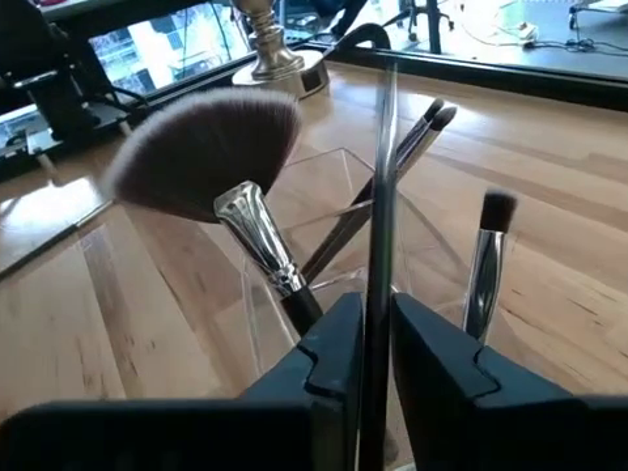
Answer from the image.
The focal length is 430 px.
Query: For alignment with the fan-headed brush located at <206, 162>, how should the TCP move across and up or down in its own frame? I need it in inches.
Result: left by 2.3 and up by 1.0
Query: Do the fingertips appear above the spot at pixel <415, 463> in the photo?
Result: yes
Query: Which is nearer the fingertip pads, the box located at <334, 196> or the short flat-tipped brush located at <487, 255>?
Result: short flat-tipped brush
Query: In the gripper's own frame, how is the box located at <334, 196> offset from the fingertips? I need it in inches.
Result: left by 0.7, down by 1.3 and forward by 9.0
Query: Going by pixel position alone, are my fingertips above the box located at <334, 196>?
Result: no
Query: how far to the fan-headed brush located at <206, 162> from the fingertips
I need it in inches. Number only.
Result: 3.4
